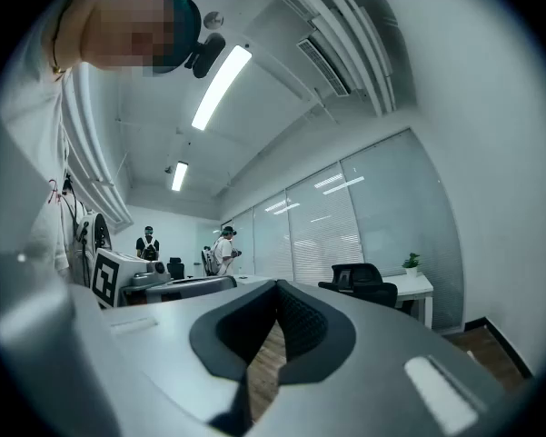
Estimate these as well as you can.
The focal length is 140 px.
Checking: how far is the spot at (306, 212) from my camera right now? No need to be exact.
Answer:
211 cm
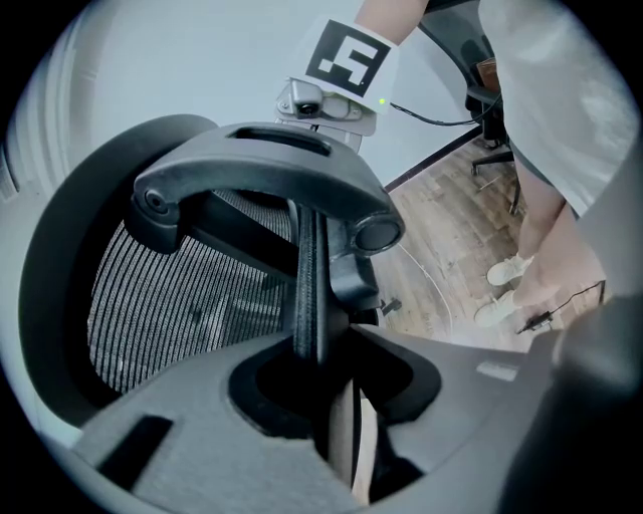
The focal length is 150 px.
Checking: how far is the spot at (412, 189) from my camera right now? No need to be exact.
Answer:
107 cm
